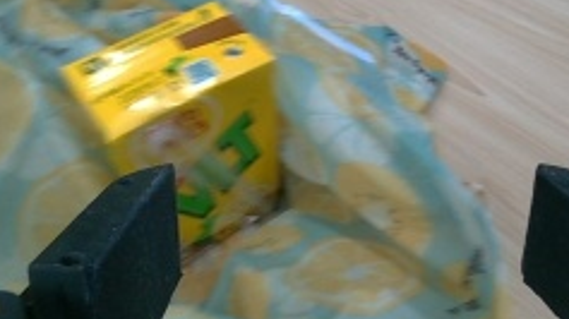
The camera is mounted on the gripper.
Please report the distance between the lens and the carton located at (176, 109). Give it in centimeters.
roughly 17.2 cm
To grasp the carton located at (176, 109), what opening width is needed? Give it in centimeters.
roughly 6.3 cm
